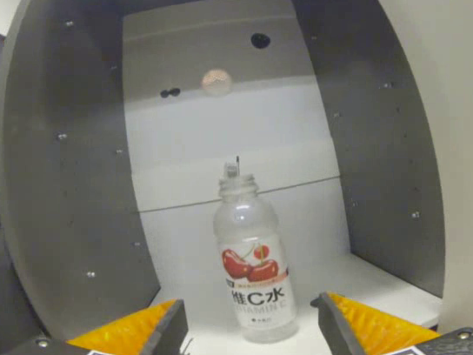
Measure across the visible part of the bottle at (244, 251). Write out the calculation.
True span ≈ 5.8 cm
Edges: (220, 257), (281, 244)
Apparent span = sqrt((281 - 220)^2 + (257 - 244)^2) = 62 px
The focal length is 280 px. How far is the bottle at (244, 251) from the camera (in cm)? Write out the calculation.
Depth = focal length * true span / apparent span = 280 * 5.8 / 62 = 26.2 cm
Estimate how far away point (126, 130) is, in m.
0.468
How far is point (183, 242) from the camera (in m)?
0.462
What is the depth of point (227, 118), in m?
0.491
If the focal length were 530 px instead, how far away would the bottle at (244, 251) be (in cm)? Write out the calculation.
Depth = focal length * true span / apparent span = 530 * 5.8 / 62 = 49.6 cm
